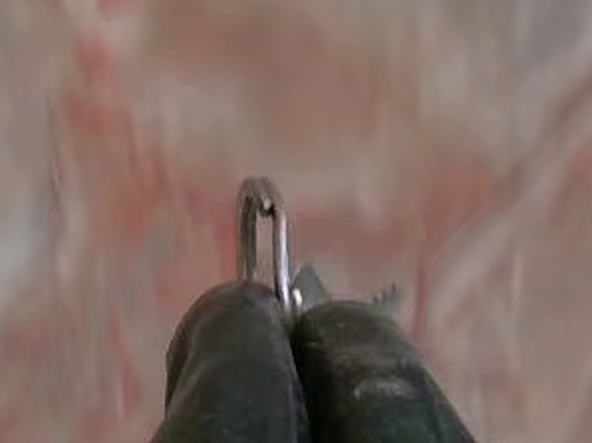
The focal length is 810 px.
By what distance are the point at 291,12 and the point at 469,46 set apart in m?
0.09

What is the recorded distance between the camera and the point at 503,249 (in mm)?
449

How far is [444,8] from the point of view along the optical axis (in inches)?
12.49

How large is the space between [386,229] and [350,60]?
102 mm

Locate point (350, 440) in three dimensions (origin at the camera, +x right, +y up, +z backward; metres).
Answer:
(0.004, -0.018, -0.064)

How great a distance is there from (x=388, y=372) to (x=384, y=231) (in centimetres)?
31.5

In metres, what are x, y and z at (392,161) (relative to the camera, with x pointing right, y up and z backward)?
(0.041, 0.025, -0.356)

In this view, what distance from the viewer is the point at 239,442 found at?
6.0cm

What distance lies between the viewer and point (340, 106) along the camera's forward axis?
32.0cm

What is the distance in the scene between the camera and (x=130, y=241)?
301 millimetres

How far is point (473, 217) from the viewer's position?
0.42m

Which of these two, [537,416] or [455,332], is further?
[537,416]

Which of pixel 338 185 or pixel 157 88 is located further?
pixel 338 185

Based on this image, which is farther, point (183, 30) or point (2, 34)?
point (183, 30)

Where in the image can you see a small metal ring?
(265, 237)

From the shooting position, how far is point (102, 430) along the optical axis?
359 mm

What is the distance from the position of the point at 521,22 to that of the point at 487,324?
208 mm

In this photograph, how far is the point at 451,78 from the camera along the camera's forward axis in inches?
13.56
